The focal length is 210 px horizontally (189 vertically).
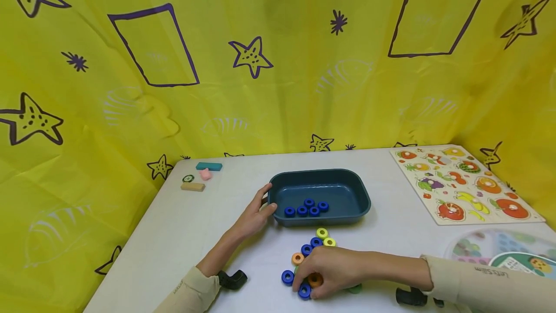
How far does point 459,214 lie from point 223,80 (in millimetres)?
688

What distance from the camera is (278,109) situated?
0.61 meters

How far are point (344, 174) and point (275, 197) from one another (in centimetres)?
21.7

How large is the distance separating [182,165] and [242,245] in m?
0.42

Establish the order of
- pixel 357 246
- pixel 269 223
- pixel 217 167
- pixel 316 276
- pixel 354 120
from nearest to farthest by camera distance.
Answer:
pixel 316 276, pixel 357 246, pixel 269 223, pixel 354 120, pixel 217 167

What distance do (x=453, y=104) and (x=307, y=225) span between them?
0.55m

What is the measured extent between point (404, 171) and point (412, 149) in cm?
12.4

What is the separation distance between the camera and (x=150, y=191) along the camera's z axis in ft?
2.17

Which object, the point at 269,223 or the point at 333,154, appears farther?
the point at 333,154

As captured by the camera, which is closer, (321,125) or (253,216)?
(253,216)

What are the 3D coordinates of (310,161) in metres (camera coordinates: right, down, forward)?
(0.124, 0.017, 0.708)

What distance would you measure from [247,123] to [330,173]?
0.31m

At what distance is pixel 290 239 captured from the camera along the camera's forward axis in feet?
1.64

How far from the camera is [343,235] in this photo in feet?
1.59

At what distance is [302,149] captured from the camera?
0.74 m

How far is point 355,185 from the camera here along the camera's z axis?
57.5 centimetres

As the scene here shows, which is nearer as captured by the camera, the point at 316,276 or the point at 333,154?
the point at 316,276

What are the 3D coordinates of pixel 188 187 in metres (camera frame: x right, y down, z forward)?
(-0.276, 0.109, 0.656)

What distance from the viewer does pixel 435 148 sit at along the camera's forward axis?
0.66 m

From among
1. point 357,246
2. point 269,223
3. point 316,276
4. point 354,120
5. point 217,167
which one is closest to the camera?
point 316,276

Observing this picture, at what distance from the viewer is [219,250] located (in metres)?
0.41

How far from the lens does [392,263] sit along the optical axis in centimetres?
33.1

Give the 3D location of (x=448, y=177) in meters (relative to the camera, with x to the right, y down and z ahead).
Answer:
(0.482, 0.063, 0.570)
